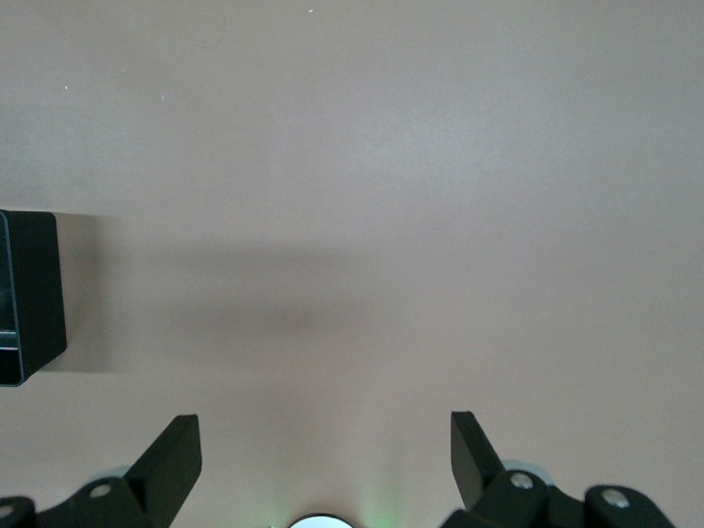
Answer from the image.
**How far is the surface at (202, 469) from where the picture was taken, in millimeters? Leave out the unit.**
706

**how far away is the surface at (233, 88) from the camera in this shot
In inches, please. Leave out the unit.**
23.6

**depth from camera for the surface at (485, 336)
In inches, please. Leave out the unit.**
25.8

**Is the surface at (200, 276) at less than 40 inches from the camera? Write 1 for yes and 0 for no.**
1

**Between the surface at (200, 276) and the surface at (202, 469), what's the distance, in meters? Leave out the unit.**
0.328

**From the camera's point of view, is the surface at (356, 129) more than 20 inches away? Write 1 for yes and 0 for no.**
1

